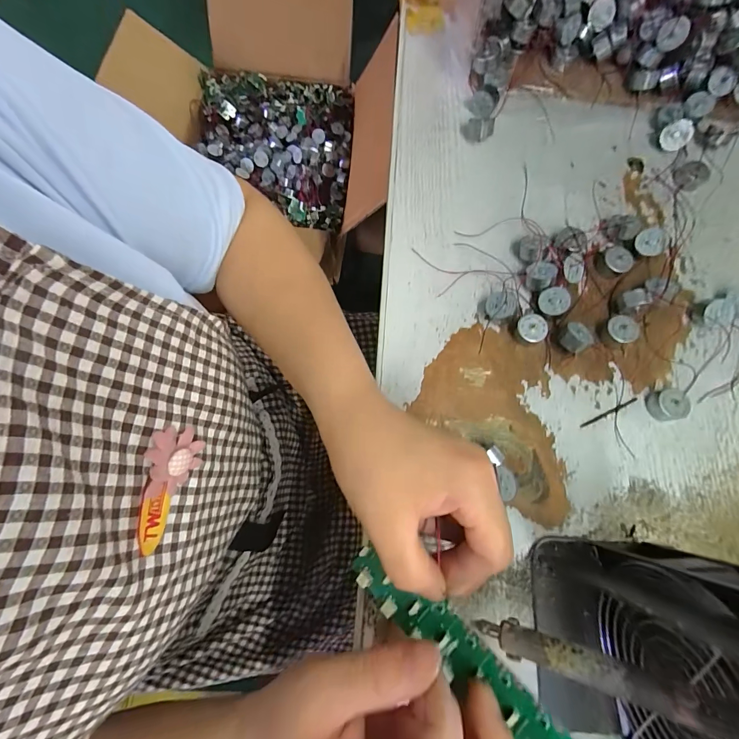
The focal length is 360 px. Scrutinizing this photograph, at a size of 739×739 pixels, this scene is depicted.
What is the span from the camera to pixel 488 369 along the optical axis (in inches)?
11.33

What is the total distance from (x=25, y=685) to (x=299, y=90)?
0.840m

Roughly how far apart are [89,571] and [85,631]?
0.037 metres

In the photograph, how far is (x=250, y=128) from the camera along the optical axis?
0.661m

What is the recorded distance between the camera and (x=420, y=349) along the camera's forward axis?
0.287 metres

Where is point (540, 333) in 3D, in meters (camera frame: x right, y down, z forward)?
(0.134, -0.029, 0.280)

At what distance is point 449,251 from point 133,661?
1.139 ft

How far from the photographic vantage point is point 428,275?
30.9 cm

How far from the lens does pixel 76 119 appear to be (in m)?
0.175

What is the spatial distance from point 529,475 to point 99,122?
340mm

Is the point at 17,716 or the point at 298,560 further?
the point at 298,560

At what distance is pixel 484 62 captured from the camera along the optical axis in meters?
0.344

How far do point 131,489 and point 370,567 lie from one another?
136 mm

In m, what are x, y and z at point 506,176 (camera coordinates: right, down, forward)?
(0.128, -0.179, 0.333)

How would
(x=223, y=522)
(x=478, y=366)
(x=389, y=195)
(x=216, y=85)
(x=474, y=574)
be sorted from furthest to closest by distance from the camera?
(x=216, y=85) > (x=389, y=195) > (x=478, y=366) > (x=223, y=522) > (x=474, y=574)

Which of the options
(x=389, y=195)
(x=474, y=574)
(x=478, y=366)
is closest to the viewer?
(x=474, y=574)

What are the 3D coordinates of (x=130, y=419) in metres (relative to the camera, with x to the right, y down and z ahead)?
(-0.120, 0.025, 0.179)

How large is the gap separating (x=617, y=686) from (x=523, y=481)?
13.8 centimetres

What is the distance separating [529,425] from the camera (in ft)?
0.904

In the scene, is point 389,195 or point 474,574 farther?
point 389,195

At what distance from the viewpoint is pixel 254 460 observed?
28.0 cm

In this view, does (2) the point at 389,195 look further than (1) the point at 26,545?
Yes

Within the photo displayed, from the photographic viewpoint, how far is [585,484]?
0.869 feet
